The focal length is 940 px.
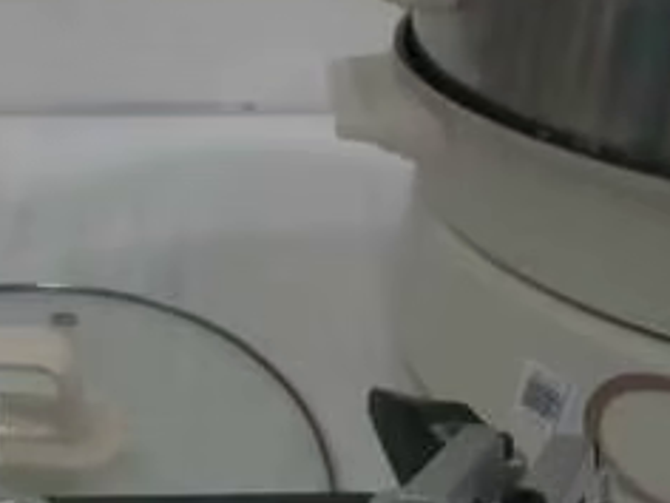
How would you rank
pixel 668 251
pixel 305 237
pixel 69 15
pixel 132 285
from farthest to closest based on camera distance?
pixel 69 15 > pixel 305 237 > pixel 132 285 > pixel 668 251

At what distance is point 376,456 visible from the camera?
1.336ft

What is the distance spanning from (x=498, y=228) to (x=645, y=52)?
0.280ft

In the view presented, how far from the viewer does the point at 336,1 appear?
711 millimetres

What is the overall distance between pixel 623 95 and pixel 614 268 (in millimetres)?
57

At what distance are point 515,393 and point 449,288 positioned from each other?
46mm

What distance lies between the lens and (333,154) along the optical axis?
678 millimetres

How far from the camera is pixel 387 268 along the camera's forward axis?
54.3cm

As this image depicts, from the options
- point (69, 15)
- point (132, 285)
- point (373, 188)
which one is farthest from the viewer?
point (69, 15)

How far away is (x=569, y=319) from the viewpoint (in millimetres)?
339

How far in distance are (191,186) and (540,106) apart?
0.342 meters

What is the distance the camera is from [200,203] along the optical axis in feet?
1.970

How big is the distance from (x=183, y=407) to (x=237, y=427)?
0.026 m

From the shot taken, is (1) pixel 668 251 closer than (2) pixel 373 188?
Yes

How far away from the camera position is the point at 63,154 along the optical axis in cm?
65.5

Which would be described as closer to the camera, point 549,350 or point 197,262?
point 549,350

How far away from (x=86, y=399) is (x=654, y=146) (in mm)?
218

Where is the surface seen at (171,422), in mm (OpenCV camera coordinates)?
(-71, 73, 401)

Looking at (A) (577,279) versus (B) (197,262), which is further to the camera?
(B) (197,262)

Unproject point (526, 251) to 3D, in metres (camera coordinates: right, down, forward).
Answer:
(0.063, -0.001, 0.343)

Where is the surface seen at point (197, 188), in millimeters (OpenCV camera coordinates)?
(-92, -41, 616)

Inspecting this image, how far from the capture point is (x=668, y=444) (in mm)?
332

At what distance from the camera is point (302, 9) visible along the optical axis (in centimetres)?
71.1
